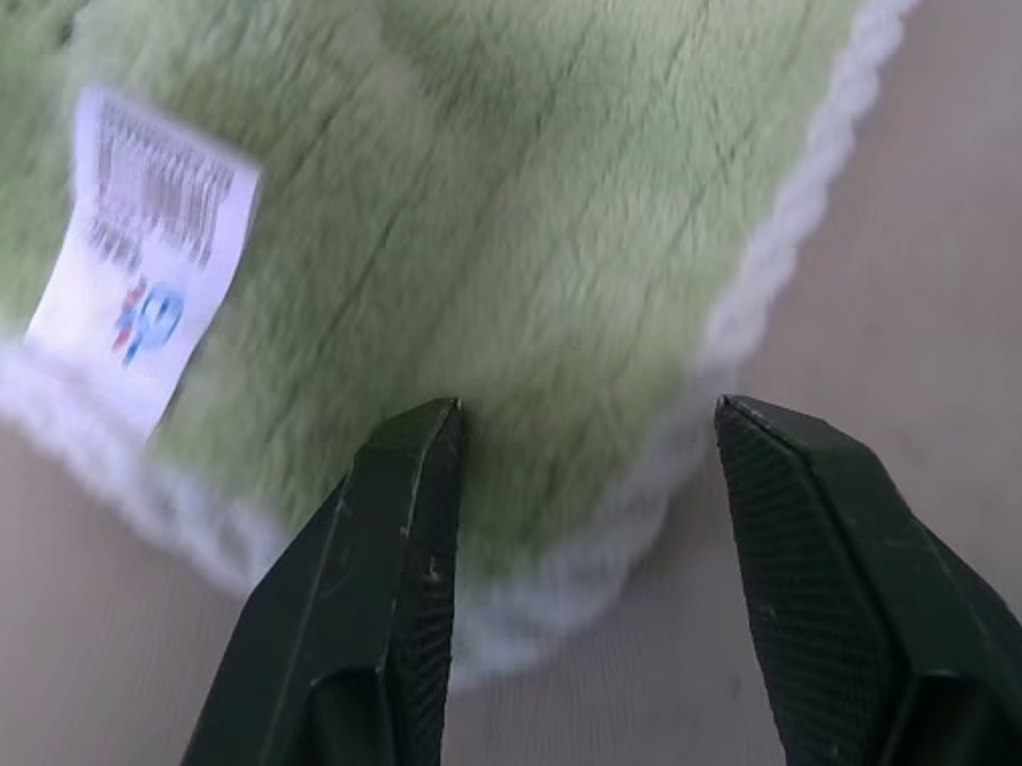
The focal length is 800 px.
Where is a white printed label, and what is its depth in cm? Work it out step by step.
Location: (142, 255)
Edges: (97, 395), (175, 123)
Apparent size = √((175 - 97)² + (395 - 123)²) = 283 px
Real size ≈ 3.4 cm
Depth = focal length × real size / apparent size = 800 × 3.4 / 283 = 9.6 cm
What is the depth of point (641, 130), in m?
0.105
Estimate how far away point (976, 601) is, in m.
0.064
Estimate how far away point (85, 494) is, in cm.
9.3
